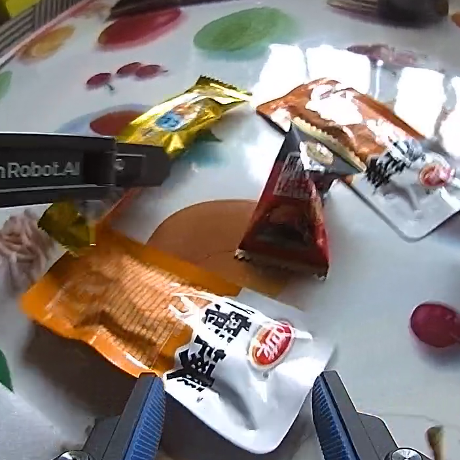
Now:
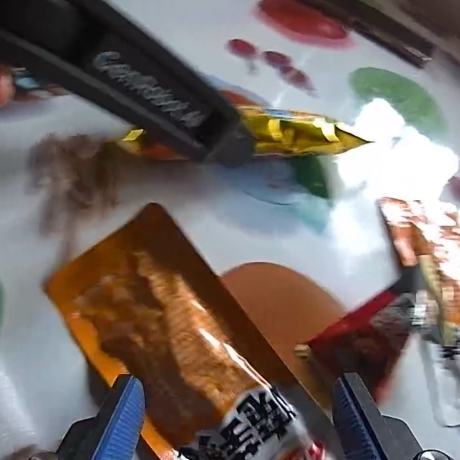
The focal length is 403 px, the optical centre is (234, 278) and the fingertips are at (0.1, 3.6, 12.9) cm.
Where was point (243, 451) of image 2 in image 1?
[220, 348]
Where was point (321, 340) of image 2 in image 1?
[248, 236]
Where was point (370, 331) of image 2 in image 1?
[278, 200]
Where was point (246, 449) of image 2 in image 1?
[222, 346]
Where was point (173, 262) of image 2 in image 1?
[114, 251]
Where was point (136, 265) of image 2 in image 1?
[89, 267]
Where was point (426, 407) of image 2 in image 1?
[388, 233]
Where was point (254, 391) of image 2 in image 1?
[210, 305]
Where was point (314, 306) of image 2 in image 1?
[233, 216]
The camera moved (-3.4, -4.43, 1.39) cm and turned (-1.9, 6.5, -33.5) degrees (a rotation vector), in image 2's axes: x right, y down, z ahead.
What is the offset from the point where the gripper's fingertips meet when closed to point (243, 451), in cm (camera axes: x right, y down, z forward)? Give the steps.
Same point in image 1: (220, 348)
Lens distortion: large, but it mostly cancels out here
Without the rotation = (220, 348) rotated by (1.9, -6.5, 33.5) degrees = (143, 303)
Parallax in y = 303 - 451 = -148 px
Pixels from centre = 303 - 278 = 25 px
Depth = (focal length × move down - pixels from centre × move ahead) / parallax = (403 × (-4.43) - 25 × 1.39) / (-148) = (-1785.29 - 34.75) / (-148) = -1820.04 / (-148) = 12.3 cm
Right of the camera ≈ 0.3 cm
Down from the camera ≈ 5.6 cm
Offset = (right, down, depth) - fingertips = (0.3, 5.6, 12.3) - (0.1, 3.6, 12.9) = (0.2, 2.0, -0.6) cm
Between the fingers? maybe
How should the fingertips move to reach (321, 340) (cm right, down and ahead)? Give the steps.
Same point in image 1: (248, 236)
Lens distortion: small
Without the rotation = (248, 236) rotated by (1.9, -6.5, 33.5) degrees = (230, 225)
Parallax in y = 225 - 340 = -115 px
Pixels from centre = 225 - 278 = -53 px
Depth = (focal length × move down - pixels from centre × move ahead) / parallax = (403 × (-4.43) - (-53) × 1.39) / (-115) = (-1785.29 - (-73.67)) / (-115) = -1711.62 / (-115) = 14.9 cm
Right of the camera = (x - centre x) × depth / focal length = (321 - 234) × 14.9 / 403 = 3.2 cm
Down from the camera = (y - centre y) × depth / focal length = (340 - 278) × 14.9 / 403 = 2.3 cm
Offset = (right, down, depth) - fingertips = (3.2, 2.3, 14.9) - (0.1, 3.6, 12.9) = (3.1, -1.3, 2.0) cm
Between the fingers? no
